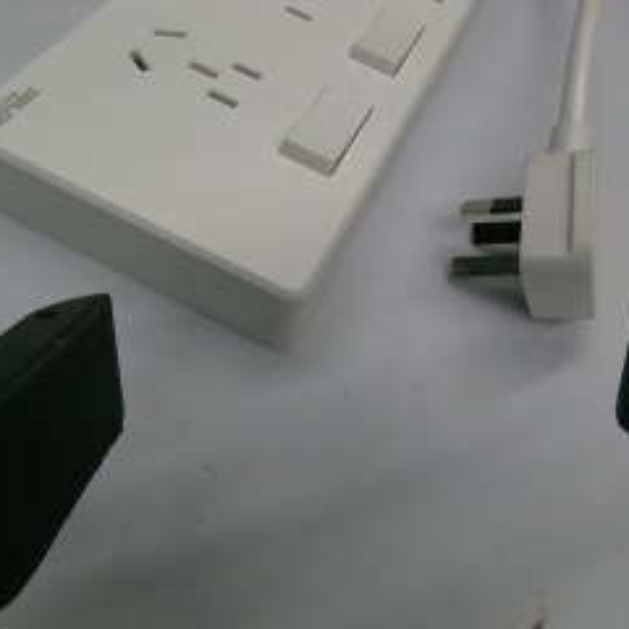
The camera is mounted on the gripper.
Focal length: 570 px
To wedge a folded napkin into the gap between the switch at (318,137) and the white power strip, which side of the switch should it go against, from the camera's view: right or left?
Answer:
left
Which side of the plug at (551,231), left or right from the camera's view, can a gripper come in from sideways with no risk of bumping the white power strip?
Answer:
right
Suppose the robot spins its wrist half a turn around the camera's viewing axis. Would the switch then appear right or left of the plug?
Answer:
right
